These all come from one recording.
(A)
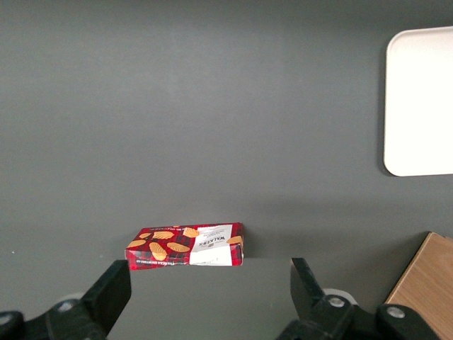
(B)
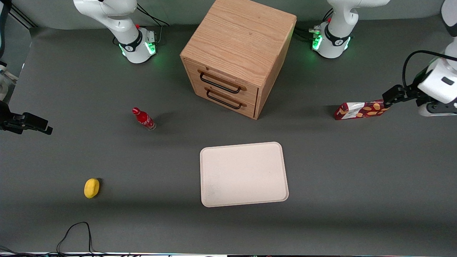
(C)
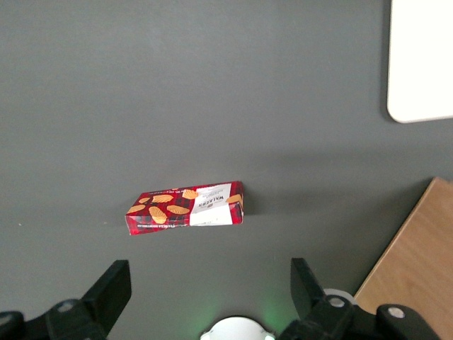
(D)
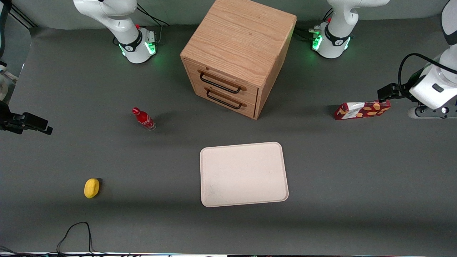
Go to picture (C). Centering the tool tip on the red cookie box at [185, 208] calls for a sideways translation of 2.6 inches to the left.
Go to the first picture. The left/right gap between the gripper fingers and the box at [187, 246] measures 2.4 inches to the left.
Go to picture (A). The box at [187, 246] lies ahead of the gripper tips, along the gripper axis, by 12.9 inches.
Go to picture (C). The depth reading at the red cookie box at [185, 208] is 20.1 inches.
